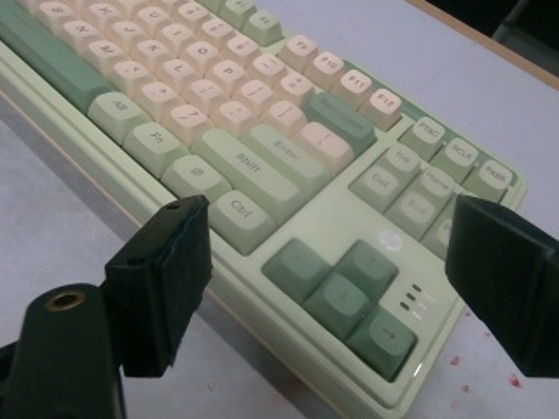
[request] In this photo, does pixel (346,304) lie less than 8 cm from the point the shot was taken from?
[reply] no
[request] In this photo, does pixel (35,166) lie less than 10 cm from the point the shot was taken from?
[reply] no
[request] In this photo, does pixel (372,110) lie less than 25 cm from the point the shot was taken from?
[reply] yes
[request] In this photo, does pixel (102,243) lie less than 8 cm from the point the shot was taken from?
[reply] no
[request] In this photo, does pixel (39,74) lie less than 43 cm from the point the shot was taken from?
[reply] yes
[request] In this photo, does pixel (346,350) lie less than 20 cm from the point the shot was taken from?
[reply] yes
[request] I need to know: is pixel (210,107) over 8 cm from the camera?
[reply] yes
